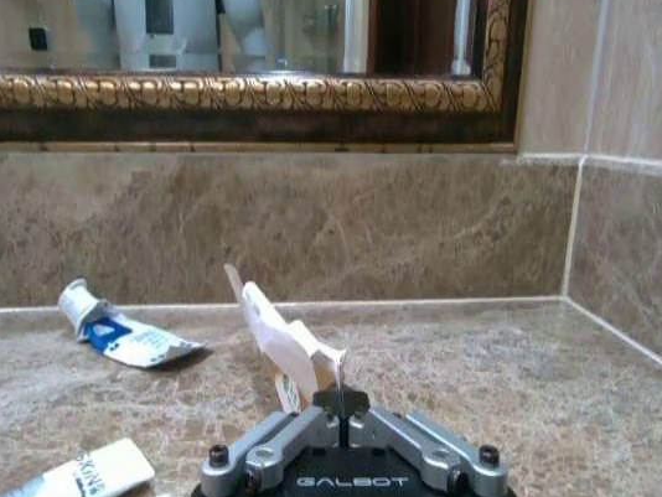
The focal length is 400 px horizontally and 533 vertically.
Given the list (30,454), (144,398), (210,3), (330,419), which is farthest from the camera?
(210,3)

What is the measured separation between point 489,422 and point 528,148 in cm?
26.8

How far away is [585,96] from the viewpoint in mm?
448

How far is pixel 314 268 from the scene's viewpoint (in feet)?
1.419

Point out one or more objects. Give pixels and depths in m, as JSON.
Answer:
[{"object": "tube", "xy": [122, 332], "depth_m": 0.354}, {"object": "sachet", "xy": [278, 338], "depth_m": 0.274}]

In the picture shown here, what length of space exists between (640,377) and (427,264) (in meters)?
0.197

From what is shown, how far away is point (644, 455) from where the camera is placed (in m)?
0.250

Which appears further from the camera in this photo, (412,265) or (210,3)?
(210,3)

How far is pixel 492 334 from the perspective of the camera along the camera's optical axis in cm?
38.7

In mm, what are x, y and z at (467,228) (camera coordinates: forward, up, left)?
(443, 16, -148)

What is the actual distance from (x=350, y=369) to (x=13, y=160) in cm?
36.1

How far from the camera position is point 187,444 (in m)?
0.245

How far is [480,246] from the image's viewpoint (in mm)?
448

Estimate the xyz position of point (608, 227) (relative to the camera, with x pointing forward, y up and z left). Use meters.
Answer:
(0.407, 0.015, -0.274)

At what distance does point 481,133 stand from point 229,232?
0.274 meters

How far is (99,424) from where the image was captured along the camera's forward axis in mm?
259

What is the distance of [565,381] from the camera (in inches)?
12.57
